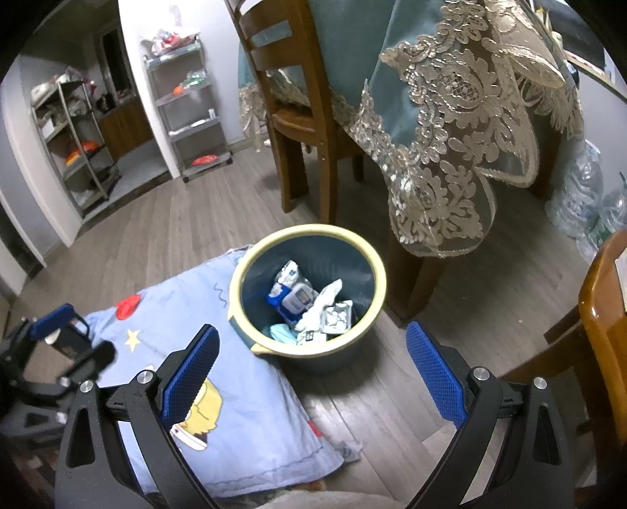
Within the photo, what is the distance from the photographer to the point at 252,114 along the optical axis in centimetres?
75.3

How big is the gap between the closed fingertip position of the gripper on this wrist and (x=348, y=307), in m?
0.436

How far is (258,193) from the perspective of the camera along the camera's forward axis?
108.3 cm

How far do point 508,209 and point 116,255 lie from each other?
6.375 feet

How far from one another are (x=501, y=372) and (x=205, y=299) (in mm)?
729

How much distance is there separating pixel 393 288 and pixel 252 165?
1.137 metres

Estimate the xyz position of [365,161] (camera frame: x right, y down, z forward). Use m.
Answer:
(0.269, -0.515, 1.185)

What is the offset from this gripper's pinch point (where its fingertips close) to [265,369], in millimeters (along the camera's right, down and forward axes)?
(-74, 128, 199)

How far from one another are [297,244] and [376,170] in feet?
2.669

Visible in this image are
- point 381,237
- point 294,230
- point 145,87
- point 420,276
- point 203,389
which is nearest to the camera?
point 203,389

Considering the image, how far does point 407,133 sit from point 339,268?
0.317m

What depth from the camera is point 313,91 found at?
39.3cm

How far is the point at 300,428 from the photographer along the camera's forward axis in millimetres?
273

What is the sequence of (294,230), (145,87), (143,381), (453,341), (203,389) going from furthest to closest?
(145,87)
(453,341)
(294,230)
(203,389)
(143,381)

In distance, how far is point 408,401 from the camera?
45.3 centimetres

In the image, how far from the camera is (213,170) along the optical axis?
1357mm

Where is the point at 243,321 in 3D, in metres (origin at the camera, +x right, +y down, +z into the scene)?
(-0.108, 0.096, 0.350)

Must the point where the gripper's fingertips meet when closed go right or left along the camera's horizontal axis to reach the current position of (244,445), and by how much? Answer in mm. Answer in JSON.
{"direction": "left", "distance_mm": 97}

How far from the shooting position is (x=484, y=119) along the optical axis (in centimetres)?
17.3

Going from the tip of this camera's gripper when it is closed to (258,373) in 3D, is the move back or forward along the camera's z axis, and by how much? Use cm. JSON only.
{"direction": "forward", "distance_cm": 19.0}

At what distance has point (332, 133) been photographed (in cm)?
46.5

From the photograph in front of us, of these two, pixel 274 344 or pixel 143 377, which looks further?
pixel 274 344

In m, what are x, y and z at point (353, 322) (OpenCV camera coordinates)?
(0.089, 0.144, 0.532)

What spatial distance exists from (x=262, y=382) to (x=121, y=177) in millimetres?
2654

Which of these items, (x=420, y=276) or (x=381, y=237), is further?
(x=381, y=237)

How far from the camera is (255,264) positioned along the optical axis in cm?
45.1

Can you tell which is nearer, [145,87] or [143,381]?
[143,381]
